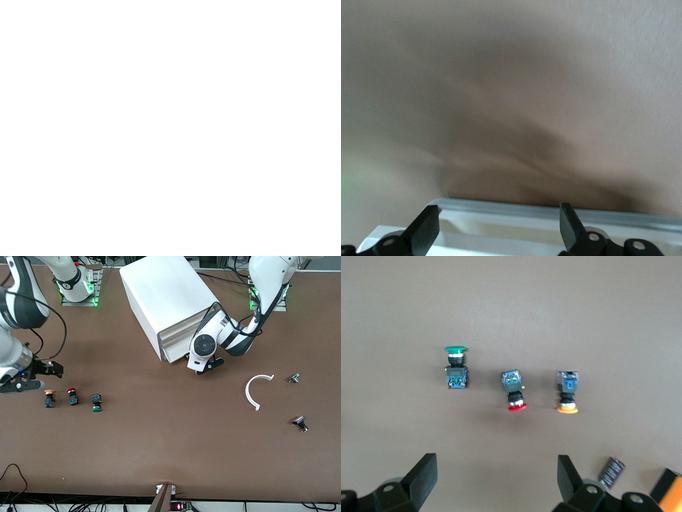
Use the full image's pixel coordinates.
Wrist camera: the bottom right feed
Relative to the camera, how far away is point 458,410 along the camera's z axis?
428mm

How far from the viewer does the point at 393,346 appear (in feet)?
1.318

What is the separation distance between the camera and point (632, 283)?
391mm

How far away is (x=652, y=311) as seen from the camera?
1.316ft

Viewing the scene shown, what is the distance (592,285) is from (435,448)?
45.8 centimetres

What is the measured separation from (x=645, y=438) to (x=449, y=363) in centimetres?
44.5

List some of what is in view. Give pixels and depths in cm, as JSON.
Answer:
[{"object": "green button", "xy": [455, 368], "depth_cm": 38.5}]

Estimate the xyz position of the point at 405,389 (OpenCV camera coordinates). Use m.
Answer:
(-0.219, 0.010, 0.418)

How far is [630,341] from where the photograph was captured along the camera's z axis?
0.411 metres

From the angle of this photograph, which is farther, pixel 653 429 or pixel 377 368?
pixel 653 429

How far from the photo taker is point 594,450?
451 millimetres

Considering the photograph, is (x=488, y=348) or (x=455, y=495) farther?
(x=455, y=495)

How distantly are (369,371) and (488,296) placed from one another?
0.280 meters

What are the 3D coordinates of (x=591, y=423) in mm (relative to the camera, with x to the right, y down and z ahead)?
(167, 82, 439)

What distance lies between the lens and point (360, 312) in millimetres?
390

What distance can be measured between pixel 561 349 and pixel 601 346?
8.0cm

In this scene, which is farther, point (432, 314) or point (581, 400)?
point (581, 400)

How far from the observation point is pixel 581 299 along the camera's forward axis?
394 millimetres
